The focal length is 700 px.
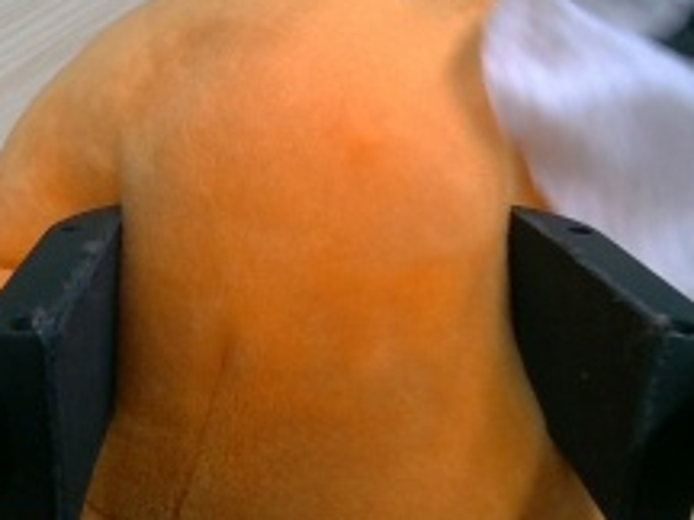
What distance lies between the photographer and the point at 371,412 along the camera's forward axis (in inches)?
3.22

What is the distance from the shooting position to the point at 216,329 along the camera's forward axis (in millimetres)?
82

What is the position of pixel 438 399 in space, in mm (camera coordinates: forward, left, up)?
(84, -10, -16)

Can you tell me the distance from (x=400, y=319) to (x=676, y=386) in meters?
0.028

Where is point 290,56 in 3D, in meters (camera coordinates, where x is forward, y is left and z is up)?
(0.086, 0.007, 0.026)

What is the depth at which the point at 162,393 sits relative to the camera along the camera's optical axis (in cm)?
8.4

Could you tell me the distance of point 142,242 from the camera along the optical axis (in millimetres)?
86

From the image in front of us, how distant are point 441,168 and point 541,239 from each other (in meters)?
0.015

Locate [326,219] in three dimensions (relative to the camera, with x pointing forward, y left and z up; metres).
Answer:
(0.083, 0.003, 0.005)

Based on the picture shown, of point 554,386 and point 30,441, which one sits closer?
point 30,441

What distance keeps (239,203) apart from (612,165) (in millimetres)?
62

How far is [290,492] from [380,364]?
18mm

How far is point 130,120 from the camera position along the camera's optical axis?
0.297 ft

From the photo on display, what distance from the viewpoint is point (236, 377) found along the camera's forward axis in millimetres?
82

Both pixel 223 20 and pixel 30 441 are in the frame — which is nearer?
pixel 30 441

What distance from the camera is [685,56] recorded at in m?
0.112

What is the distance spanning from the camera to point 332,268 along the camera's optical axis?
0.082 m

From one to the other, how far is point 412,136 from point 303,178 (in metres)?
0.014

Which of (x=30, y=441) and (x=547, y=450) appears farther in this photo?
(x=547, y=450)

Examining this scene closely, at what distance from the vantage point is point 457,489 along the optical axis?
83 mm

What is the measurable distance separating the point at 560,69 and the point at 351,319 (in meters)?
0.057
